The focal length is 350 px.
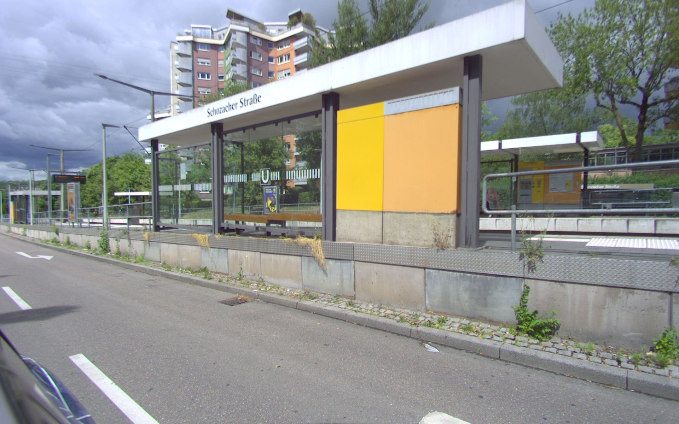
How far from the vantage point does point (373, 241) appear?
5221 mm

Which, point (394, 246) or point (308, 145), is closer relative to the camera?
point (394, 246)

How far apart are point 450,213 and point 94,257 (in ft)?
42.4

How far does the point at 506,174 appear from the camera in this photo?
4.10 meters

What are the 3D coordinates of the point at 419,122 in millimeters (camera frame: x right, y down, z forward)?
(1143, -1161, 4747)

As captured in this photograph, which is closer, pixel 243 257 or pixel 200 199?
pixel 243 257

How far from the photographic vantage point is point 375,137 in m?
5.18

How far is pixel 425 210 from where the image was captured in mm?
4690

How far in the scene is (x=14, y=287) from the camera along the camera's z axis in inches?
305

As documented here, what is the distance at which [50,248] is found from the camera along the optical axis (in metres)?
17.5

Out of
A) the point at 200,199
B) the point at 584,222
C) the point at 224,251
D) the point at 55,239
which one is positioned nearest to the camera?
the point at 224,251

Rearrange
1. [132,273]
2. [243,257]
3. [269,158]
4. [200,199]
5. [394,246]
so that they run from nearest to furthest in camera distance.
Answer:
[394,246] → [243,257] → [132,273] → [269,158] → [200,199]

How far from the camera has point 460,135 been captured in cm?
434

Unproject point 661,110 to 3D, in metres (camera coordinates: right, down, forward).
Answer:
(20.81, -6.20, 22.46)

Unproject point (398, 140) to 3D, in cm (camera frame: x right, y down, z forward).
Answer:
(90, -96, 493)

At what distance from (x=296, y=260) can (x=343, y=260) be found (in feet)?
3.68

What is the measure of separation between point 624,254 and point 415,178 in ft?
7.69

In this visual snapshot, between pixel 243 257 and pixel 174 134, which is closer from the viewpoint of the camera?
pixel 243 257

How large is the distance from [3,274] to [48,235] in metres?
13.4

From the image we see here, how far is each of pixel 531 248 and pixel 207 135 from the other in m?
8.36

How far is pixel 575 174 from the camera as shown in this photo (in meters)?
12.6

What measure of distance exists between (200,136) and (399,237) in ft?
23.6

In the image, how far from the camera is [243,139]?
33.9ft
